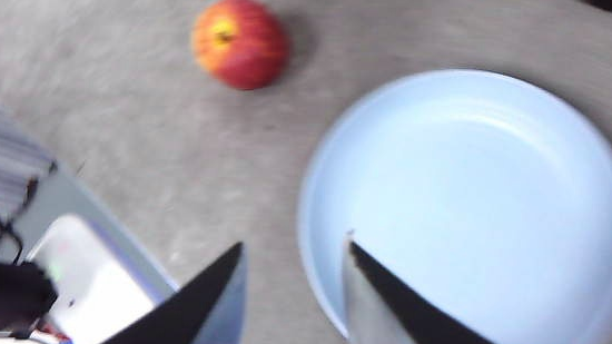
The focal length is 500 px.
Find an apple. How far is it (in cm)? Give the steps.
Position in the image: (238, 41)
Opposite edges: (206, 9), (274, 77)
Apparent span = √((274 - 206)² + (77 - 9)²) = 96 px
True span ≈ 7.5 cm
Distance = focal length × true span / apparent span = 500 × 7.5 / 96 = 39.1 cm
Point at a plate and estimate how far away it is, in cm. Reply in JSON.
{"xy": [473, 182], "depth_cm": 33.5}
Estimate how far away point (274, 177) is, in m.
0.401
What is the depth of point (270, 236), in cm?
38.7
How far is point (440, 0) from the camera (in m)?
0.385
